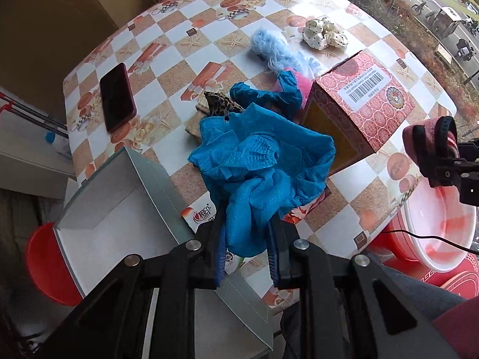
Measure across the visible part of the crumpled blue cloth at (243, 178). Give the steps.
Real size ≈ 7.3 cm
Edges: (189, 154), (304, 205)
Size in the image = √((304 − 189)² + (205 − 154)²) = 126 px
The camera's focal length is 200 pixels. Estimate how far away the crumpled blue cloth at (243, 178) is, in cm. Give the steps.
Distance = focal length × real size / size in the image = 200 × 7.3 / 126 = 11.6 cm
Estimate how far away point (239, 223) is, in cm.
9.4
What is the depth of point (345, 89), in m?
0.14
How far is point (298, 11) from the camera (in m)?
0.37
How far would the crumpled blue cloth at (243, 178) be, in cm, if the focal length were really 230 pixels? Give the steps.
Distance = focal length × real size / size in the image = 230 × 7.3 / 126 = 13.3 cm
